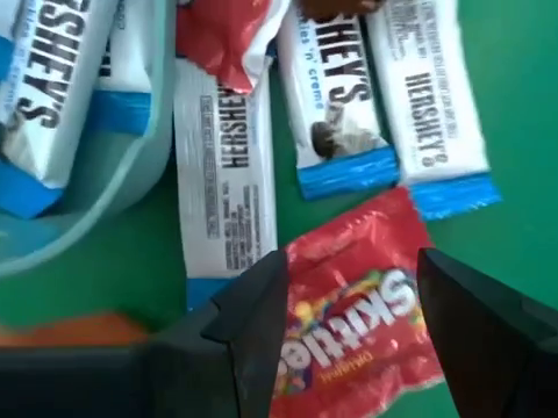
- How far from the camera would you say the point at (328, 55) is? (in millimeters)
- 122 millimeters.
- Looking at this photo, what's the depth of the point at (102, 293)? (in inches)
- 5.4 inches.
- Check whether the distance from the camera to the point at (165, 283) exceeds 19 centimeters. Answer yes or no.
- No.
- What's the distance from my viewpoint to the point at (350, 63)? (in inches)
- 4.8 inches.
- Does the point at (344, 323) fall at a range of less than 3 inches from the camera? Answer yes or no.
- No.
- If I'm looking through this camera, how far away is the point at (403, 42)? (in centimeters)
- 12.4 centimeters.
